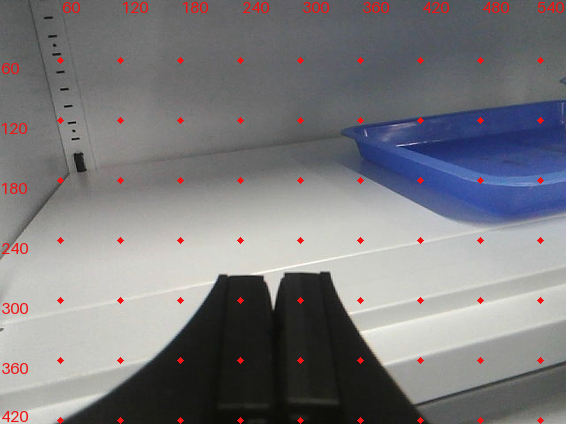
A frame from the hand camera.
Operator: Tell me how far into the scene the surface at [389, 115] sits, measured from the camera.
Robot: About 637 millimetres.
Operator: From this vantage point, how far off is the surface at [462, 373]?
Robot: About 190 millimetres.
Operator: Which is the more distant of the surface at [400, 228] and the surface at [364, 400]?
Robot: The surface at [400, 228].
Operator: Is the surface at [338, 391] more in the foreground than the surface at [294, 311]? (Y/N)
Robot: Y.
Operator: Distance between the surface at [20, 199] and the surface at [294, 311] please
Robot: About 347 millimetres.
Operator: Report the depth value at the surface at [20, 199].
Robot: About 367 millimetres.
